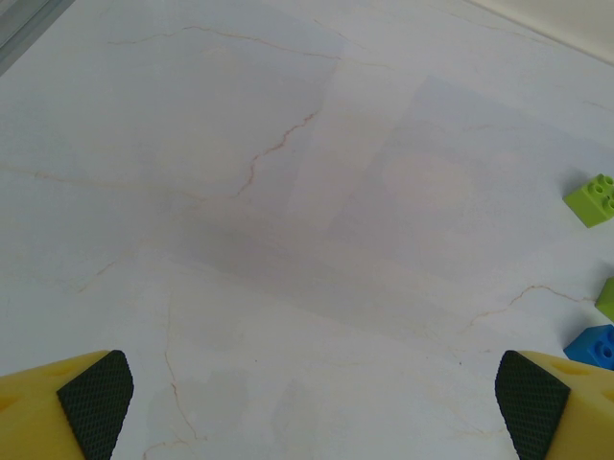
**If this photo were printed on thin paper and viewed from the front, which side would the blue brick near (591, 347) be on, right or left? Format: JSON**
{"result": "right"}

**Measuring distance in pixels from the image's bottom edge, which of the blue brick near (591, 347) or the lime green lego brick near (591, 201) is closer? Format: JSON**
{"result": "the blue brick"}

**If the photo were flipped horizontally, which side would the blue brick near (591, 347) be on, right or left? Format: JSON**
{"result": "left"}

